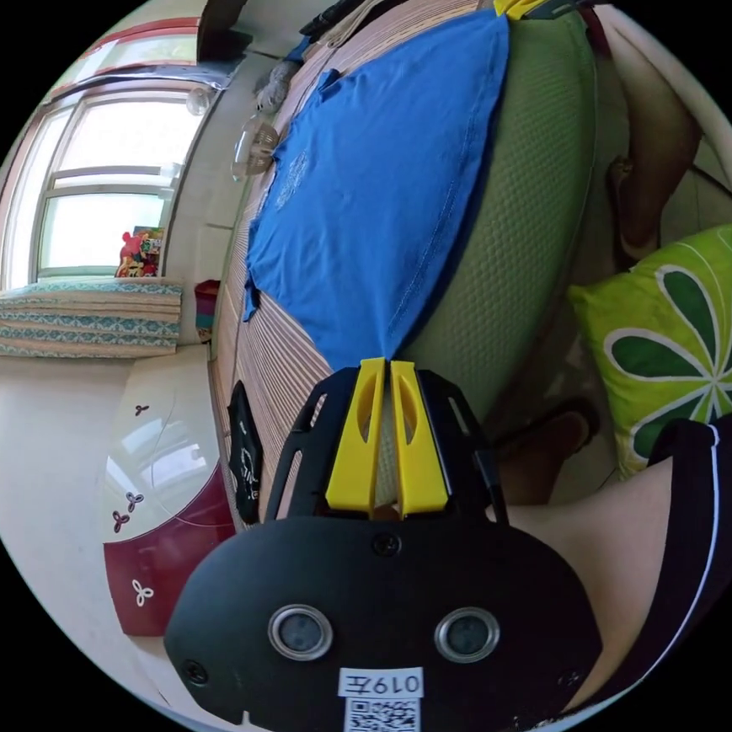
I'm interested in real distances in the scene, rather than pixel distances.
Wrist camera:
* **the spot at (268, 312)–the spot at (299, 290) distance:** 22.3 centimetres
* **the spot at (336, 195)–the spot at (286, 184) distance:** 39.4 centimetres
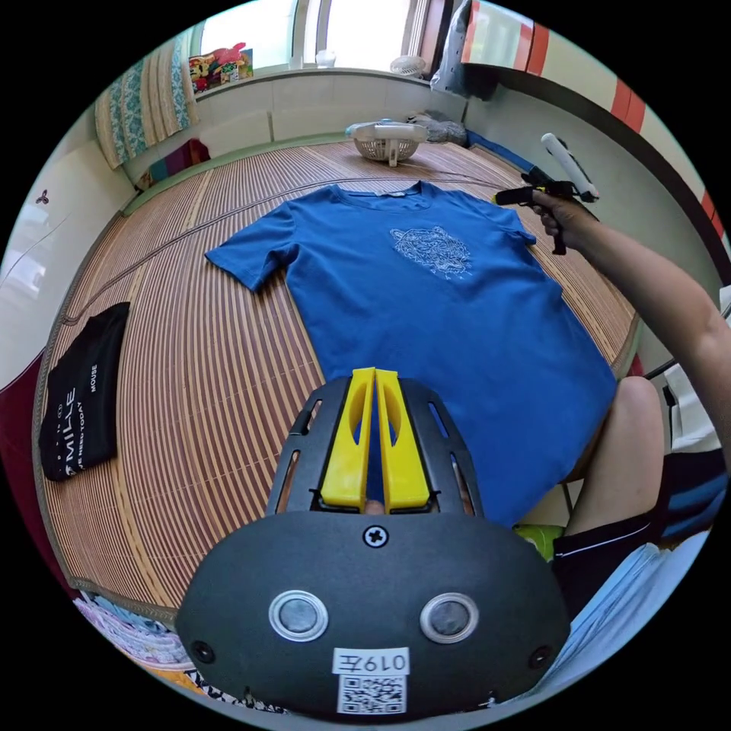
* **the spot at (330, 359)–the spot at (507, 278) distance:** 50.8 centimetres
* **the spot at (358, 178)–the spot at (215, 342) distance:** 81.5 centimetres
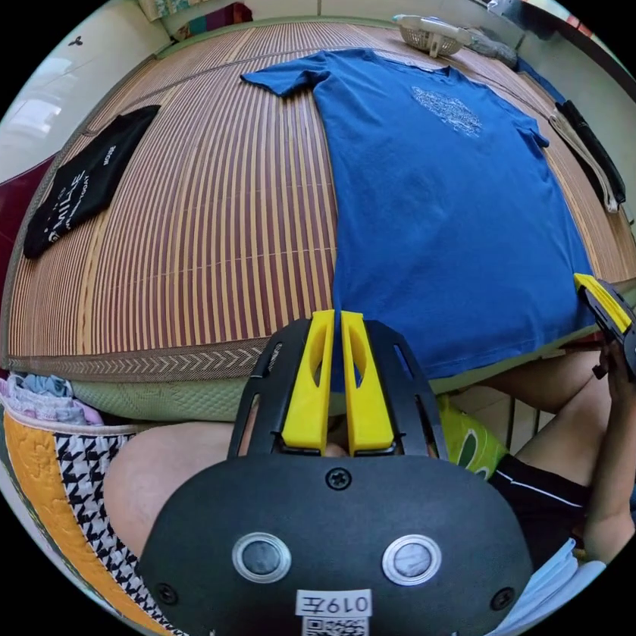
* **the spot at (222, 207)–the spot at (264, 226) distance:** 9.2 centimetres
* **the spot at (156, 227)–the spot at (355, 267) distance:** 37.5 centimetres
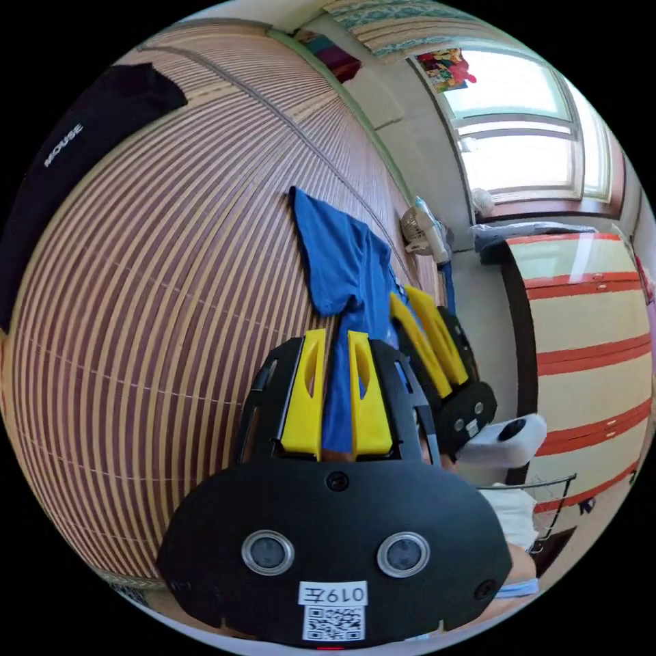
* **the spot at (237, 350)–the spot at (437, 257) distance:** 140.3 centimetres
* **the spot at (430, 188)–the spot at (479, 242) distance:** 91.4 centimetres
